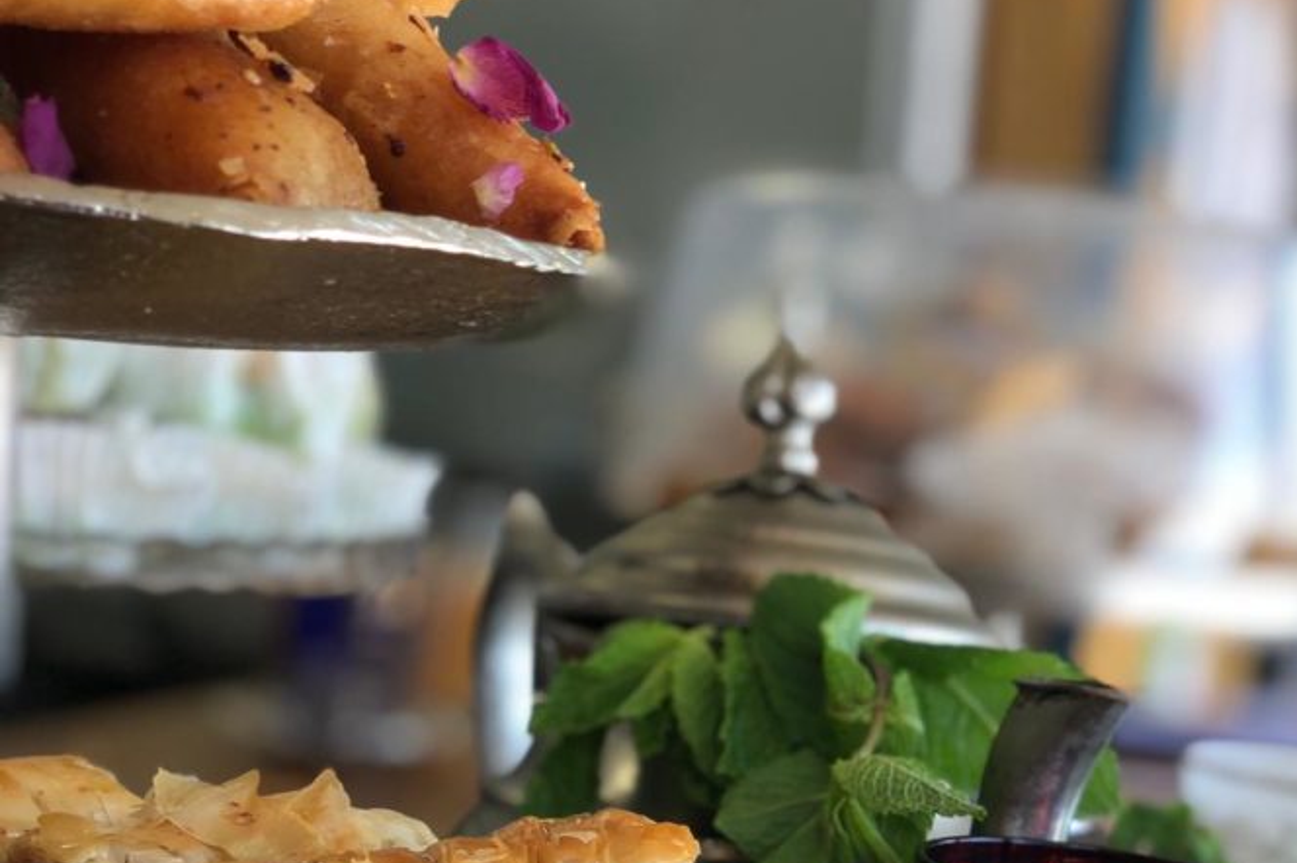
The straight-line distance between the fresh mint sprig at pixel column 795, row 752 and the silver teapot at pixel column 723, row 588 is 4.9cm.
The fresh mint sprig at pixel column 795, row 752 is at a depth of 60.3cm.
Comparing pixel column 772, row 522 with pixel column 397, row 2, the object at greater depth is pixel column 772, row 522.
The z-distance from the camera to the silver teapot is 64.2cm.
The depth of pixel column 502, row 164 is 49.2cm.
